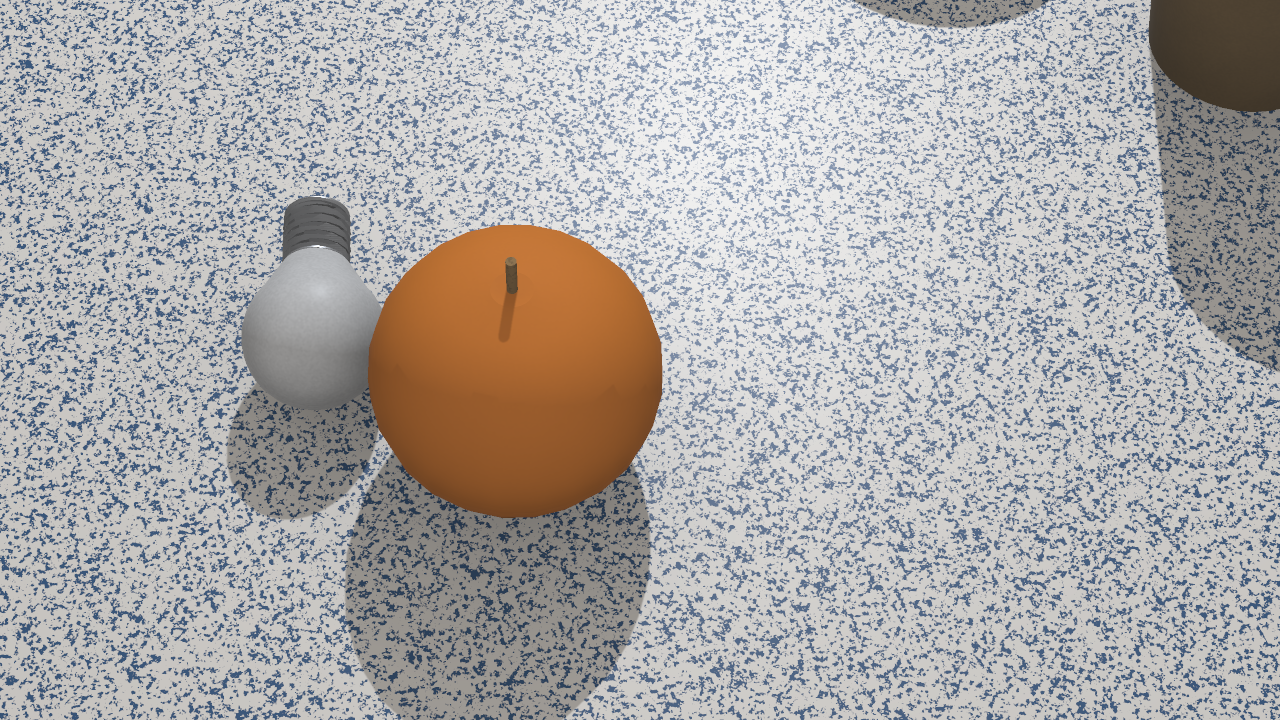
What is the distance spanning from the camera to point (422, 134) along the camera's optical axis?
25.60 inches

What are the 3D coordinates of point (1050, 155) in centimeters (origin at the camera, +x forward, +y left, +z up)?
(64.9, -10.9, 5.4)

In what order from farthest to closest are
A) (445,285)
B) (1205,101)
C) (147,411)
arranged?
(1205,101)
(147,411)
(445,285)

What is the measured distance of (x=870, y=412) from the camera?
0.600 m

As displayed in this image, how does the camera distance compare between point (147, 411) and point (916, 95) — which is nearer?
point (147, 411)

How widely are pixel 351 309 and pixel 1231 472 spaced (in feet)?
0.707

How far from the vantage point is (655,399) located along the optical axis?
21.98 inches

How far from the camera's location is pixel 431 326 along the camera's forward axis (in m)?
0.541

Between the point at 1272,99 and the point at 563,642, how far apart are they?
0.815 ft

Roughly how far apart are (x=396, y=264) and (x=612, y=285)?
9.2 centimetres

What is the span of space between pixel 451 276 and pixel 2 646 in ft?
0.440

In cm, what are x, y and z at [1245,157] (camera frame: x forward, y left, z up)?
(65.0, -16.1, 5.4)

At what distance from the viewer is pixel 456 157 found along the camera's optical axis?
64.6 centimetres

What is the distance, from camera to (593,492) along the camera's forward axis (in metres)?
0.560

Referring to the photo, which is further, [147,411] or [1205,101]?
[1205,101]

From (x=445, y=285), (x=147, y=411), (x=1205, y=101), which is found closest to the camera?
(x=445, y=285)

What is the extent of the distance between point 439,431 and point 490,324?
26 millimetres

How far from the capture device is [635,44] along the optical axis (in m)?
0.670

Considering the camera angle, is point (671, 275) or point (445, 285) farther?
point (671, 275)

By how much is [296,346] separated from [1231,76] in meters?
0.259

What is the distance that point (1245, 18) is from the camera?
62.6 centimetres

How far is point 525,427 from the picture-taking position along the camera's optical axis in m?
0.536

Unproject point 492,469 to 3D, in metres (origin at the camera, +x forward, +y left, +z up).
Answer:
(0.541, 0.033, -0.024)
